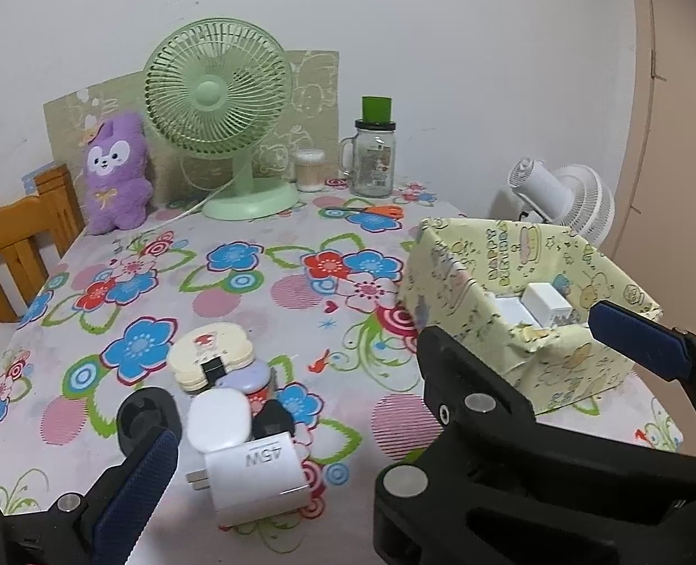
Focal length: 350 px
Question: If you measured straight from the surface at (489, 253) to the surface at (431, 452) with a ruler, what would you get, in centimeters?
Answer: approx. 28.9 centimeters

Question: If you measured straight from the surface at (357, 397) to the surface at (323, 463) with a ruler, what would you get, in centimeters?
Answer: approx. 6.1 centimeters

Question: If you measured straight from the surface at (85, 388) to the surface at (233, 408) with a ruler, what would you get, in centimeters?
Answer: approx. 15.8 centimeters

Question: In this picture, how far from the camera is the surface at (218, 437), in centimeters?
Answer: approx. 19.6 centimeters

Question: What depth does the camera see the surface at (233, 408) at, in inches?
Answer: approx. 8.5 inches

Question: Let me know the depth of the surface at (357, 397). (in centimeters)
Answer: approx. 25.1 centimeters

